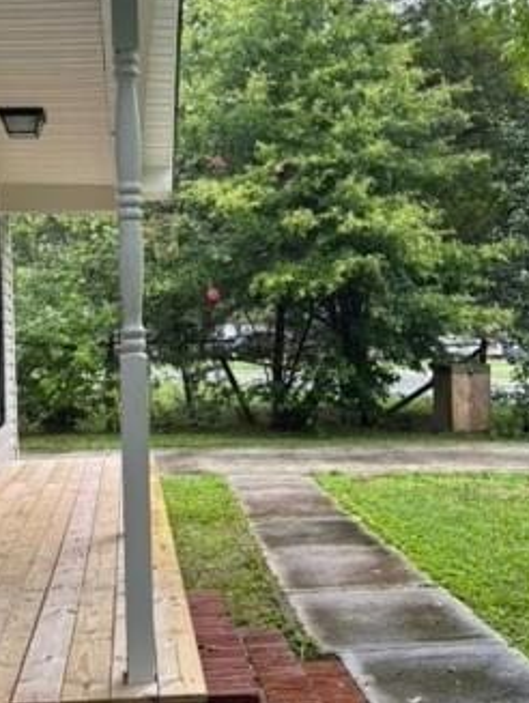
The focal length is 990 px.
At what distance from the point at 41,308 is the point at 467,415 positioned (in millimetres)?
5262

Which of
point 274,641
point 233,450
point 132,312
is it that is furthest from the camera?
point 233,450

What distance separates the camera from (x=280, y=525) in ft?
21.8

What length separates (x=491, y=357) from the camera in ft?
44.8

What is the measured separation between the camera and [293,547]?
6.04 metres

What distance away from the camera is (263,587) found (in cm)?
513

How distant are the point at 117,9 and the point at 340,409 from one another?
10.5 metres

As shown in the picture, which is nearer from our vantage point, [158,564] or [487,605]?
[158,564]

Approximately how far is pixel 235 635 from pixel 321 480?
5150 mm

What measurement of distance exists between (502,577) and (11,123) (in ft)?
11.3

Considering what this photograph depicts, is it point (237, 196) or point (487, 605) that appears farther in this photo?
point (237, 196)

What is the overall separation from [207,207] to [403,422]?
3.74m

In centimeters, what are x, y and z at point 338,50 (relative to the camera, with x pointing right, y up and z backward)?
(90, 365, -1184)

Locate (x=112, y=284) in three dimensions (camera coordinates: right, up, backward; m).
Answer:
(-1.86, 0.82, -12.04)

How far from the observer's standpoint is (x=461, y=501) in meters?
7.57

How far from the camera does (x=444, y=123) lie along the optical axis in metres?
12.7

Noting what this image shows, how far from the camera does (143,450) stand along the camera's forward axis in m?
2.62

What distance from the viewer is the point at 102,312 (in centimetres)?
1165

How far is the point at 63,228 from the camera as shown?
1468 cm

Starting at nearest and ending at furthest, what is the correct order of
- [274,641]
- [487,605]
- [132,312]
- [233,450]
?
[132,312]
[274,641]
[487,605]
[233,450]

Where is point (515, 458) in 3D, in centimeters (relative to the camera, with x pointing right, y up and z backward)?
(239, -101, -987)

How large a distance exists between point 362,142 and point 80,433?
15.6 ft

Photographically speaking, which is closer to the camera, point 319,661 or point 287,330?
point 319,661
